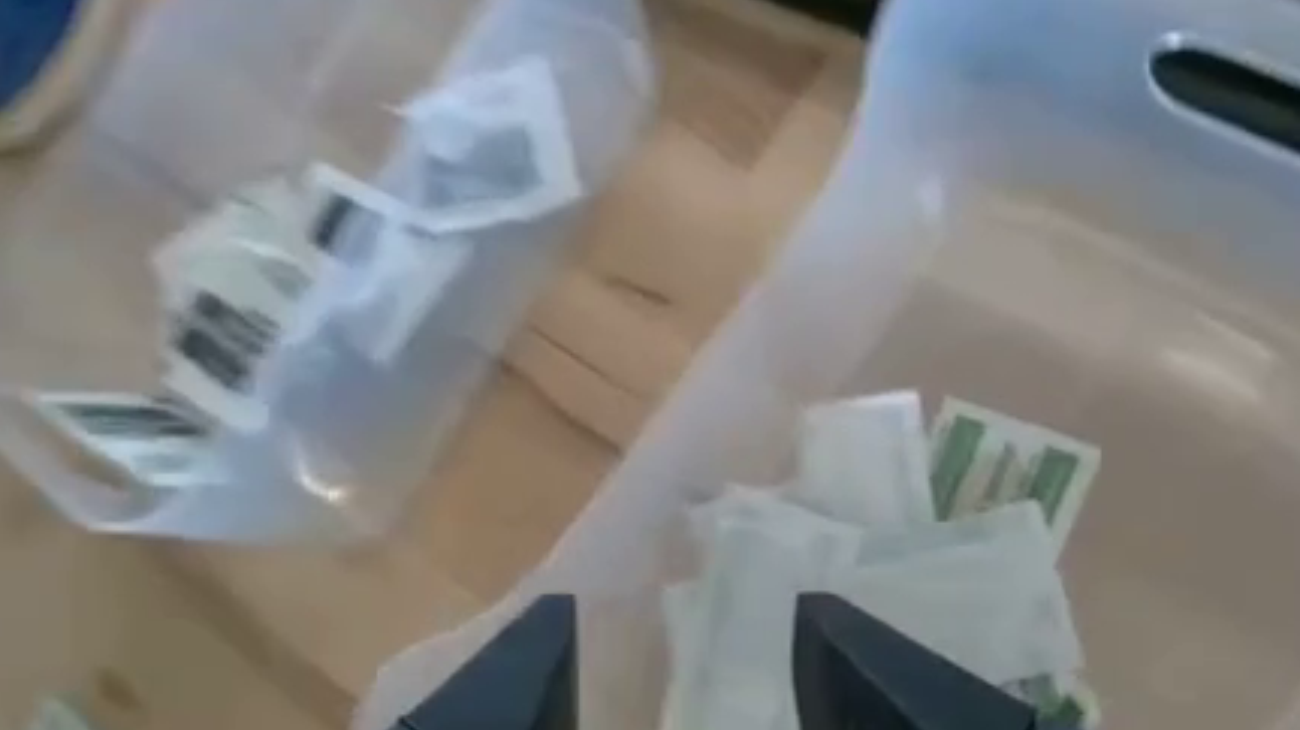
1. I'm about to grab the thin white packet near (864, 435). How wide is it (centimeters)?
3 cm
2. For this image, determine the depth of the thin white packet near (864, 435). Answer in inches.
9 in
